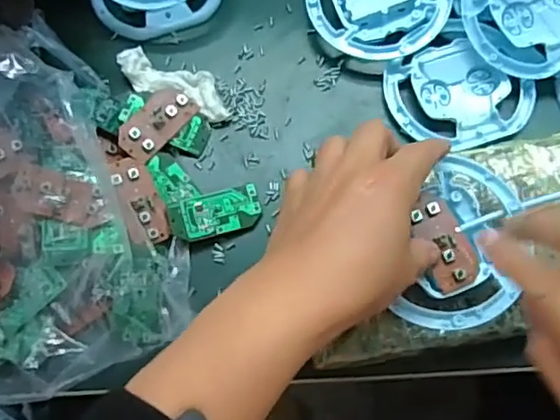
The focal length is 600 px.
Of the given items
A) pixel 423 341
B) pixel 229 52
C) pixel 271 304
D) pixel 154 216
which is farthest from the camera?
pixel 229 52

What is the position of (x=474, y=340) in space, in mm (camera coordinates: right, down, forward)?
(116, 78, 354)

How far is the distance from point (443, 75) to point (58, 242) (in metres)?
0.286

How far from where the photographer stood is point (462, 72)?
0.431 meters

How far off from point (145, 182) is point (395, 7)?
225 mm

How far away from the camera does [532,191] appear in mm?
378

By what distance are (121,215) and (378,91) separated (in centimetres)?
20.1

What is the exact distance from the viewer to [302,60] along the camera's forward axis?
0.448 m

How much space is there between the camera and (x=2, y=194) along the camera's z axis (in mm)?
369

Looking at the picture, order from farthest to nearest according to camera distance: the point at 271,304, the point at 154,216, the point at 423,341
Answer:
the point at 154,216
the point at 423,341
the point at 271,304

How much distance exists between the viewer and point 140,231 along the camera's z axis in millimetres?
389

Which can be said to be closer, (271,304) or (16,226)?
(271,304)

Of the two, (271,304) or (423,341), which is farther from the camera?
(423,341)

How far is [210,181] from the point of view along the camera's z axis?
1.358 feet

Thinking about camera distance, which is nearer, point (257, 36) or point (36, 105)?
point (36, 105)

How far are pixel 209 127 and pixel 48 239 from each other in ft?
0.436

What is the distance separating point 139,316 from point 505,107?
0.294 m

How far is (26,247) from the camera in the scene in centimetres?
37.0

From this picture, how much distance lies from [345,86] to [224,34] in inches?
4.09

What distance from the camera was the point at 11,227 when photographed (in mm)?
370

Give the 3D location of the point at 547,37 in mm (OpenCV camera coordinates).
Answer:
(187, -121, 412)

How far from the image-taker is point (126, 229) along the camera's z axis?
0.386 metres

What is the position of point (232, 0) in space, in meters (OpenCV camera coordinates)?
(-0.038, -0.167, 0.477)
